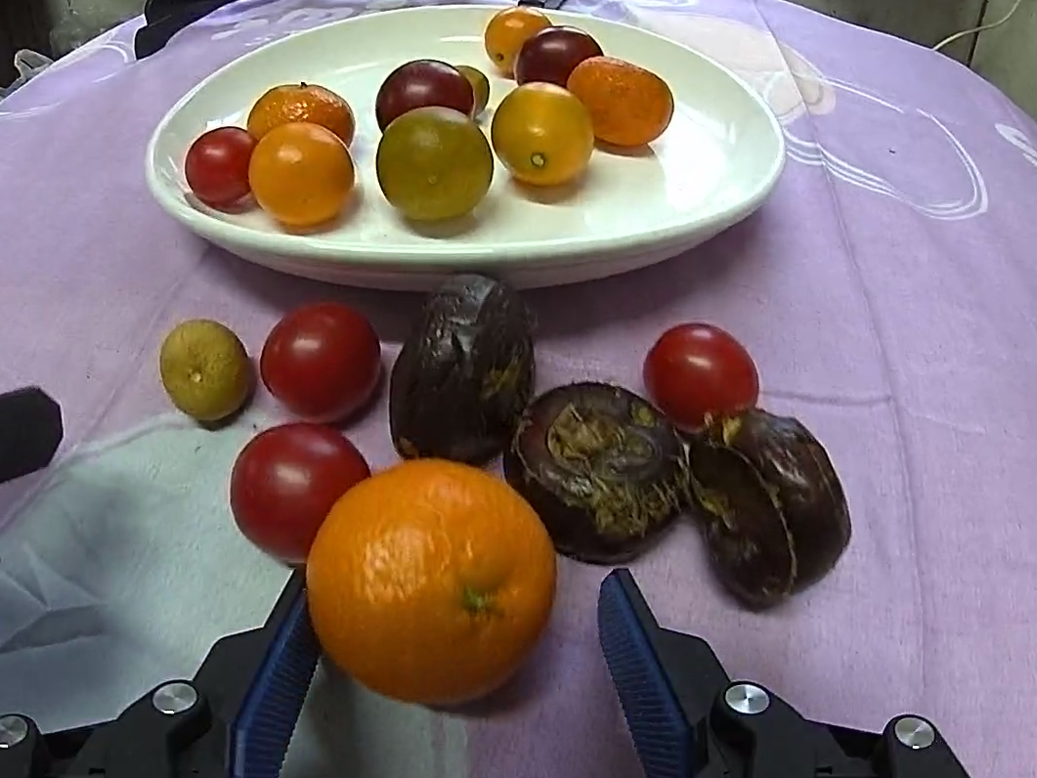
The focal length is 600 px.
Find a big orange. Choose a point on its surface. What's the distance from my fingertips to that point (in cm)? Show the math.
Where the fingertips would meet: at (469, 594), depth ≈ 12.9 cm
Big orange: at (432, 581), depth ≈ 9.2 cm
Forward = object depth − fingertip depth = 9.2 − 12.9 = -3.7 cm
Right of the fingertips ≈ -0.6 cm
Down from the fingertips ≈ -1.3 cm
Straight-line distance = √(forward² + right² + down²) = √((-3.7)² + (-0.6)² + (-1.3)²) = 4.0 cm
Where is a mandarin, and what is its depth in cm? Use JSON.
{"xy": [620, 99], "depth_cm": 20.4}
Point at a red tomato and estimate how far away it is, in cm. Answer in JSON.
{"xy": [219, 165], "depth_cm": 18.6}
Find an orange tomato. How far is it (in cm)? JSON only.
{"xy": [302, 172], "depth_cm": 17.6}
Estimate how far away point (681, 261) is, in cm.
19.1
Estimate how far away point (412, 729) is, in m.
0.11
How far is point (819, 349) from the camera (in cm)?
16.7
